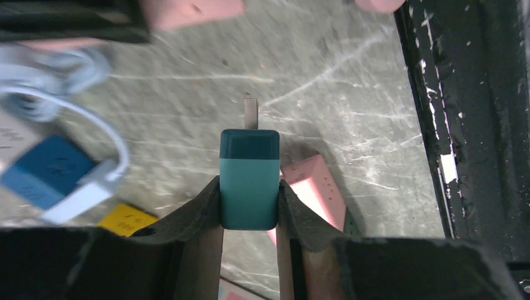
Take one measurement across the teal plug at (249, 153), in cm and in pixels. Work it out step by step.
Actual size ≈ 6.0 cm
Endpoints: (248, 229), (251, 98)
Size in pixels = √((251 - 248)² + (229 - 98)²) = 131 px
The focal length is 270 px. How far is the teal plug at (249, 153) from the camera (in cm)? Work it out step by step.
Distance from the camera = focal length · actual size / size in pixels = 270 · 6.0 / 131 = 12.4 cm
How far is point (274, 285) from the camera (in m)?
0.362
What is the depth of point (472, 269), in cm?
3.2
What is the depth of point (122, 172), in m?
0.328
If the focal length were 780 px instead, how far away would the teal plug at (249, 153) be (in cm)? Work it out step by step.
Distance from the camera = focal length · actual size / size in pixels = 780 · 6.0 / 131 = 35.7 cm
